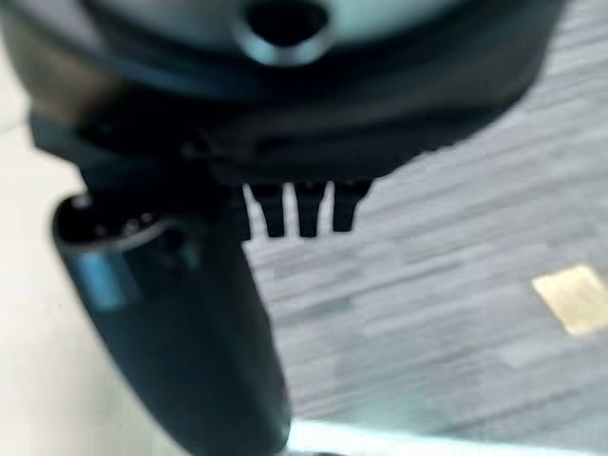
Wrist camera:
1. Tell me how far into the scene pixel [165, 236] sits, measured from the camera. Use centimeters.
6.2 cm
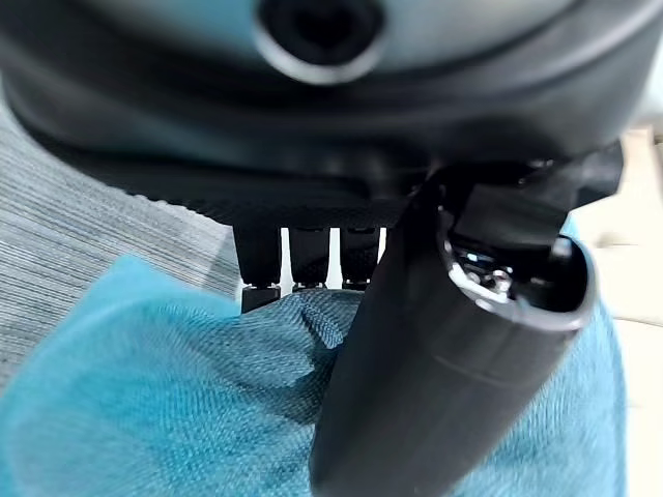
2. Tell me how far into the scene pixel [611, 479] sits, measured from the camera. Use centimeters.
10.8 cm
